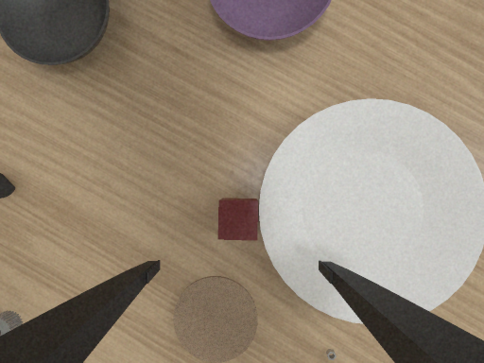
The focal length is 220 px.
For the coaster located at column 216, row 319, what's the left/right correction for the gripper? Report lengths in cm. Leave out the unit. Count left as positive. +3
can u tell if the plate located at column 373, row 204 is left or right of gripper right
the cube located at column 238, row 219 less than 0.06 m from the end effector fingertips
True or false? false
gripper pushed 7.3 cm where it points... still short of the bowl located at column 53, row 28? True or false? true
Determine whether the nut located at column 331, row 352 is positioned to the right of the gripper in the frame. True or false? true
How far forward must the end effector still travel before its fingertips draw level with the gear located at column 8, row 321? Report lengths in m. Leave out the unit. 0.12
